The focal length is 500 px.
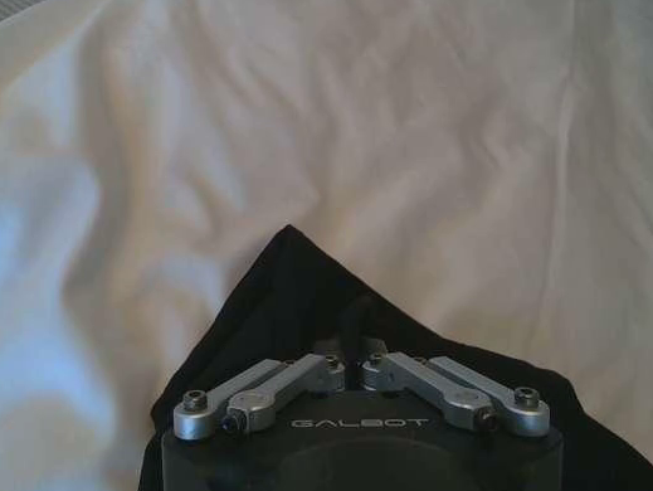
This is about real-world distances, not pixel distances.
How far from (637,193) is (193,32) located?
1.455ft

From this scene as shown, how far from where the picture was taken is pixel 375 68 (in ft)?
1.331

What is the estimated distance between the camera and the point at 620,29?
77.7 cm

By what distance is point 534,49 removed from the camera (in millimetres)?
575

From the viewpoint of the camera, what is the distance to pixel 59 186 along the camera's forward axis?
0.230 meters

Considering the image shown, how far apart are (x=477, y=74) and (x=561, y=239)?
0.197m

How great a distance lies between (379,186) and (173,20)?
0.182 meters

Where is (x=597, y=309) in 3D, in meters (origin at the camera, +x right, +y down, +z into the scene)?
(0.198, 0.046, 0.368)

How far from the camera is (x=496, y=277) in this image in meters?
0.338

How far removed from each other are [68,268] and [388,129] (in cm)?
24.2

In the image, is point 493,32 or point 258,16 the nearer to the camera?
point 258,16

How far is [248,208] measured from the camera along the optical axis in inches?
11.13

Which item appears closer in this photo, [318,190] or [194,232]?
[194,232]

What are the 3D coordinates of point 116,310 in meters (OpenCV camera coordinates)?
(-0.095, 0.029, 0.222)

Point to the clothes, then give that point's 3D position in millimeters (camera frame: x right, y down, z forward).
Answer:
(278, 304), at (-24, 29, 247)

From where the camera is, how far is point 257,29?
0.365m

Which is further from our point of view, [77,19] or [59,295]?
[77,19]

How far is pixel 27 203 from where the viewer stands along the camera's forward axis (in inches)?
8.67
